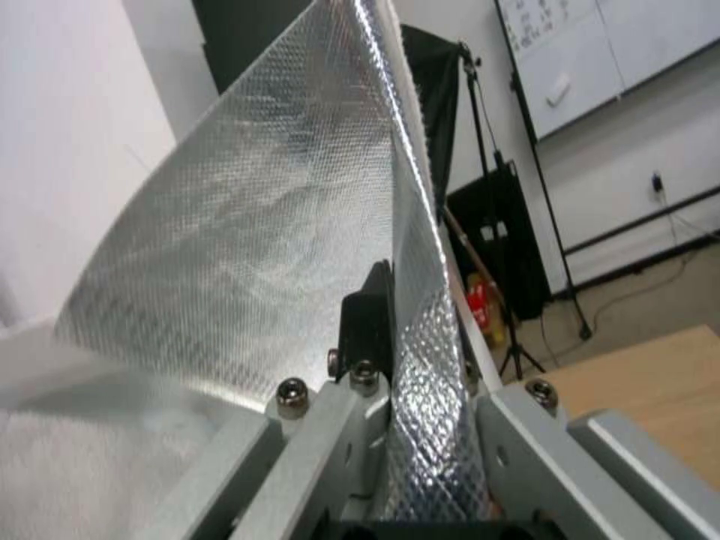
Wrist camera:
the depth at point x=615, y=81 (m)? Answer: roughly 1.962 m
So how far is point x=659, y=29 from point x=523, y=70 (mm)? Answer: roughly 647 mm
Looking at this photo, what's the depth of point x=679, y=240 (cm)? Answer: roughly 230.2 cm
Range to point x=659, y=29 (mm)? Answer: roughly 1858 mm
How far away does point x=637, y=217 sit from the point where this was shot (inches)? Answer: roughly 92.5 in
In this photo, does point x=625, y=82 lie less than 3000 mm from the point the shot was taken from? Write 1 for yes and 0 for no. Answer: 1
